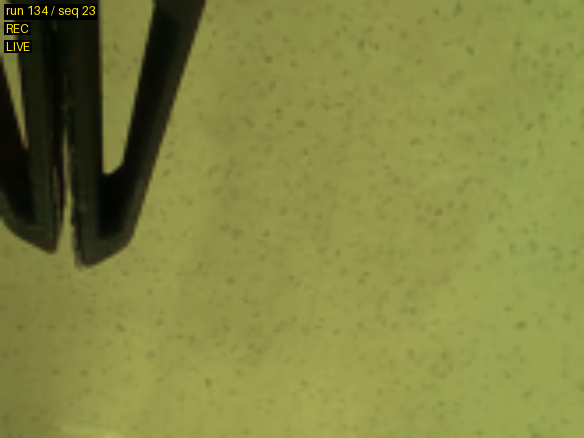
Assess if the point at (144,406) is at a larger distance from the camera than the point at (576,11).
Yes
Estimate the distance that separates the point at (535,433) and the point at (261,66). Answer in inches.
9.2 in
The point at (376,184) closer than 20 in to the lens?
Yes
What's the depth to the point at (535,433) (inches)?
16.2 in
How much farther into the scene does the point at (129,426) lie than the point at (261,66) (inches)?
2.9 in
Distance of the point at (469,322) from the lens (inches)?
14.7 in
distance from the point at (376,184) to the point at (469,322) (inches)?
3.4 in
